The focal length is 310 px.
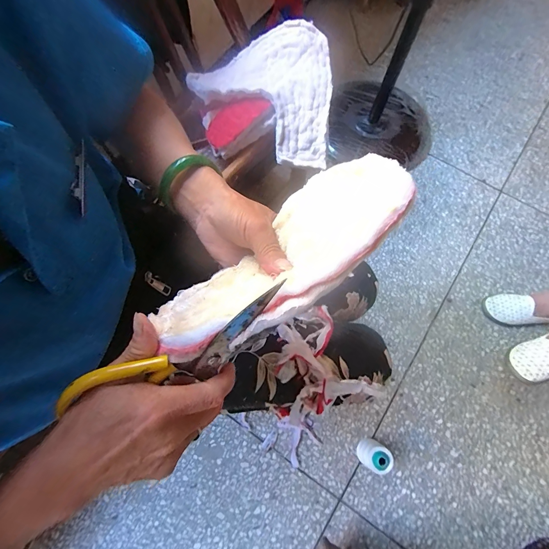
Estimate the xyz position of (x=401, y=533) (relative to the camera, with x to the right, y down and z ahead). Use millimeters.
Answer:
(290, 590, 714)

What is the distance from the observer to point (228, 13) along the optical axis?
0.649 m

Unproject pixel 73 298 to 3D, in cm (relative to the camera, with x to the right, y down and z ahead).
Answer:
(-17.9, 2.1, 27.9)

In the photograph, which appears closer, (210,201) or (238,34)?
(210,201)

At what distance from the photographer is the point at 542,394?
32.02 inches

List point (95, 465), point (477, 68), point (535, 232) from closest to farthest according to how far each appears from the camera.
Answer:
point (95, 465), point (535, 232), point (477, 68)

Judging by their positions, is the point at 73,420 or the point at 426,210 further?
the point at 426,210

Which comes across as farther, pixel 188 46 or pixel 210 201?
pixel 188 46

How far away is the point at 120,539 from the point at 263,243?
0.844 meters

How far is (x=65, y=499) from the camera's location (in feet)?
0.709

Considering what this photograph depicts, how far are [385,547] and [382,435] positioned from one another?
229 millimetres

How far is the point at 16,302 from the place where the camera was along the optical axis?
24.8 centimetres

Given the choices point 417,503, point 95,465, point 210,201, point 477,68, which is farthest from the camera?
point 477,68

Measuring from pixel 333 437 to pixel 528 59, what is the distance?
1.561 m

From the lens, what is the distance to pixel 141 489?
2.409 ft

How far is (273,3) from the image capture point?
3.214 feet

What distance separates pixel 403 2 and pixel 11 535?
5.171 ft

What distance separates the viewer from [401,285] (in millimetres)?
915

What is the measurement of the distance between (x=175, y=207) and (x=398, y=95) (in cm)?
114.6

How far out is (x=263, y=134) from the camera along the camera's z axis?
0.669 metres

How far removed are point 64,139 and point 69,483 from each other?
256 mm

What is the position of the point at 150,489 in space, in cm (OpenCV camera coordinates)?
(-28.9, 50.1, 73.0)

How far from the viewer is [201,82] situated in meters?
0.644
